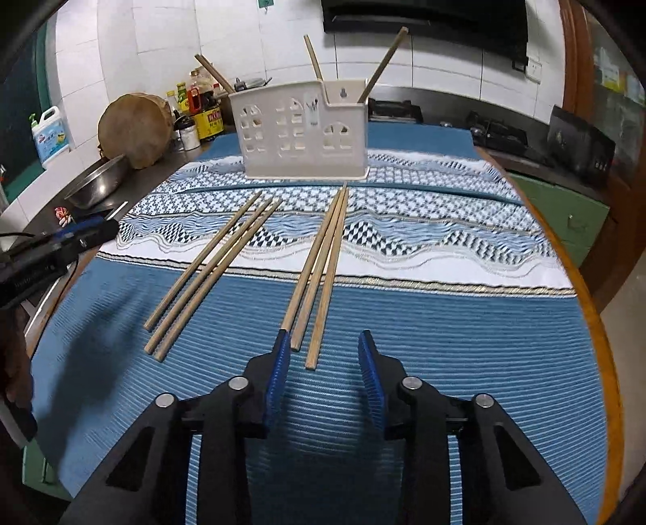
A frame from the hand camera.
<question>Is the spot at pixel (473, 96) further back in the scene than the blue mat at (443, 343)? Reply YES or NO.</question>
<answer>YES.</answer>
<question>Any idea how far the blue mat at (443, 343) is from the spot at pixel (345, 104)? Tell me briefly.</question>
<answer>approx 28.0 cm</answer>
<question>how far apart the spot at pixel (277, 198) and the spot at pixel (469, 154)
Tell me briefly.</question>
<answer>Around 40.3 cm, point to point.</answer>
<question>depth check: the spot at pixel (277, 198) vs the spot at pixel (370, 326), which is farther
Tell me briefly.</question>
<answer>Farther: the spot at pixel (277, 198)</answer>
<question>What is the distance between the camera and the spot at pixel (345, 104)? Tell me briefly.</question>
<answer>The spot at pixel (345, 104) sits about 25.2 cm away.</answer>
<question>Now determine: the spot at pixel (469, 154) or the spot at pixel (338, 232), which is farther from the camera? Tell me briefly.</question>
<answer>The spot at pixel (469, 154) lies farther out.</answer>
<question>I'm wondering how far the spot at pixel (219, 405) is from the spot at pixel (473, 96). Tell me briefly.</question>
<answer>That's roughly 130.1 cm.</answer>
<question>From this vantage point, how far off is the spot at pixel (219, 405)? Tell me briefly.</question>
<answer>That's 6.5 cm.</answer>
